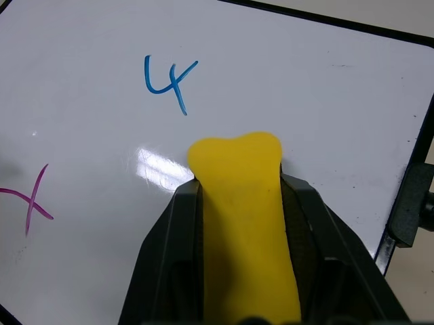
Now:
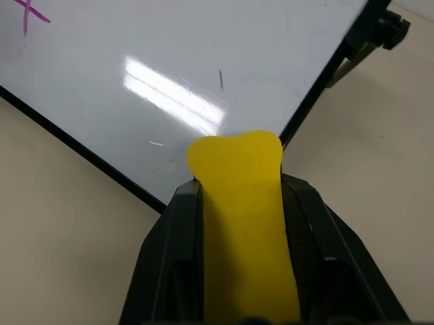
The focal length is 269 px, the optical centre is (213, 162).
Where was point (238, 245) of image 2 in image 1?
moved
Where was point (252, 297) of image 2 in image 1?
moved
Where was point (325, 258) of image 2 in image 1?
on the gripper
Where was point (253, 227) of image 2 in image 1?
moved
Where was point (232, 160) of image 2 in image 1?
moved
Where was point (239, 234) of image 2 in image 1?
moved
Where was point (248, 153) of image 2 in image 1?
moved
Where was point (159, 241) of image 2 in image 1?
on the gripper
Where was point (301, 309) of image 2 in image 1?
on the gripper
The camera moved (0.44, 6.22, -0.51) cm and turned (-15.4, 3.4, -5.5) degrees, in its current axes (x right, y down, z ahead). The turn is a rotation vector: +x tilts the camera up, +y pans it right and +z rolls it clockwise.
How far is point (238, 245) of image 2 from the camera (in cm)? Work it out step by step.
In image 1: it moved, so can't triangulate
Depth ≈ 8.6 cm
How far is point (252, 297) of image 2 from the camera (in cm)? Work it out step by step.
In image 1: it moved, so can't triangulate
Depth ≈ 8.1 cm
